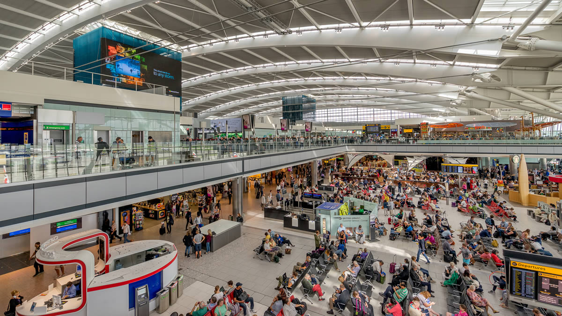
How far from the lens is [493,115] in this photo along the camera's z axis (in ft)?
167

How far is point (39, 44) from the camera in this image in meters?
18.7

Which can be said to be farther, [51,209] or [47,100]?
[47,100]

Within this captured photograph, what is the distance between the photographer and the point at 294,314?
6434 mm

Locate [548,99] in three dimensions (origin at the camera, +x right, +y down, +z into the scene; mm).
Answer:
(29001, -6405, 27406)

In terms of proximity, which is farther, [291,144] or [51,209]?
[291,144]

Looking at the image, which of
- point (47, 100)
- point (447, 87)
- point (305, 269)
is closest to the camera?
point (305, 269)

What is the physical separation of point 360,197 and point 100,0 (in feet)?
69.7

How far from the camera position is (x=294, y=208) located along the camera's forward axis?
18.5m

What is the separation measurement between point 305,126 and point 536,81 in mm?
22654

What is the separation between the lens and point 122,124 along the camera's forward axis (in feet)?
49.2

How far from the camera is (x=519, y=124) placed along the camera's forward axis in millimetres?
40219

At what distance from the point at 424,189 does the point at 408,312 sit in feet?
68.1

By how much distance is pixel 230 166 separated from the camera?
14828 mm

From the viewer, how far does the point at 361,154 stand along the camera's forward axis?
3419 centimetres

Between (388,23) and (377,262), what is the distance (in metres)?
15.3

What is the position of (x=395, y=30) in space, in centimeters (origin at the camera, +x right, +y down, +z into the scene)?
(759, -844, 1673)

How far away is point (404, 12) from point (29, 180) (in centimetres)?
1898

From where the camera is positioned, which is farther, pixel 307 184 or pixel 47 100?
pixel 307 184

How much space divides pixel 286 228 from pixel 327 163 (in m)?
32.0

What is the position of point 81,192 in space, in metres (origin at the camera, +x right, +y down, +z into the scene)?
(-6.45, 1.10, 8.16)

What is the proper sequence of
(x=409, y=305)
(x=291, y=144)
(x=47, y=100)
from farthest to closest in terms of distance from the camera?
1. (x=291, y=144)
2. (x=47, y=100)
3. (x=409, y=305)

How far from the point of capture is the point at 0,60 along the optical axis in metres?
22.8
